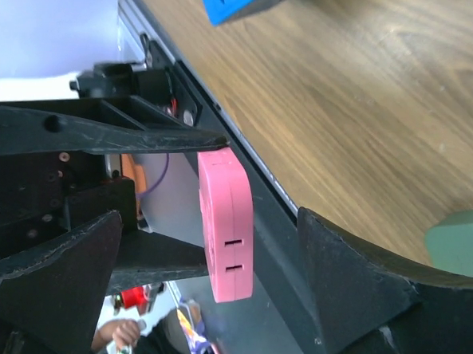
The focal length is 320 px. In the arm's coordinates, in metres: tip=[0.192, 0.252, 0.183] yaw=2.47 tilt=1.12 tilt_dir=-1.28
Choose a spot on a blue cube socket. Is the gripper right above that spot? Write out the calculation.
Blue cube socket: at (229, 0)
Spot straight below the gripper: (401, 162)
Error right in the picture: about -0.082 m
Error up in the picture: about 0.108 m
Picture right, in the arm's axes = (cos(yaw), sin(yaw)) = (cos(2.47), sin(2.47)) = (-0.783, 0.622)
Picture up, in the arm's axes = (-sin(yaw), cos(yaw)) = (-0.622, -0.783)
Move = error right * picture right + error up * picture up = -0.082 * (-0.783, 0.622) + 0.108 * (-0.622, -0.783) = (-0.003, -0.136) m
Goal = tip + move = (0.192, 0.252) + (-0.003, -0.136) = (0.189, 0.116) m
Distance to move = sqrt((-0.003)^2 + (-0.136)^2) = 0.136 m
Lined up (within 0.02 m)? 0.136 >= 0.02, so no
